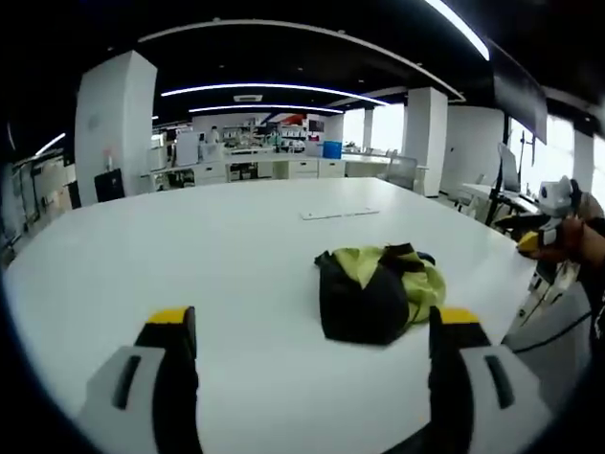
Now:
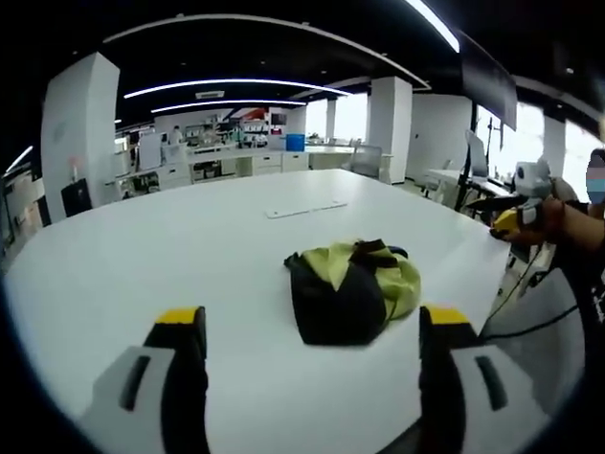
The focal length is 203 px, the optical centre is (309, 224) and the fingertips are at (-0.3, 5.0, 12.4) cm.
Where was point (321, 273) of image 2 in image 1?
[349, 271]
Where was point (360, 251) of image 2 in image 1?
[389, 254]
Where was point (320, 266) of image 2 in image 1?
[349, 265]
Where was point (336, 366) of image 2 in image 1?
[355, 363]
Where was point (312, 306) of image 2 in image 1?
[338, 303]
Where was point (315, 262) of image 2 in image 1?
[345, 261]
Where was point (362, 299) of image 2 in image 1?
[387, 300]
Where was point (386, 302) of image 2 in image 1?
[410, 305]
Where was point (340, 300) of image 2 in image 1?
[366, 298]
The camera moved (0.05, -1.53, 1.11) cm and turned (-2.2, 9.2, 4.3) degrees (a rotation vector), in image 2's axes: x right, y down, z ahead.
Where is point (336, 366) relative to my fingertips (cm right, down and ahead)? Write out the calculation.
Match in image 1: (355, 363)
Lens distortion: too large to triangulate
Depth by eye ≈ 20.3 cm
Right of the camera ≈ 3.3 cm
Down from the camera ≈ 17.5 cm
From the fingertips = (right, down, depth) − fingertips = (3.3, 17.5, 20.3) − (-0.3, 5.0, 12.4) = (3.6, 12.5, 7.9) cm
Between the fingers? no
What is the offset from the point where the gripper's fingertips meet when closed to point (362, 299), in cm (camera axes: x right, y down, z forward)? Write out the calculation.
Match in image 1: (387, 300)
Lens distortion: too large to triangulate
Depth by eye ≈ 25.5 cm
Right of the camera ≈ 7.2 cm
Down from the camera ≈ 10.2 cm
From the fingertips = (right, down, depth) − fingertips = (7.2, 10.2, 25.5) − (-0.3, 5.0, 12.4) = (7.5, 5.2, 13.1) cm
Between the fingers? no
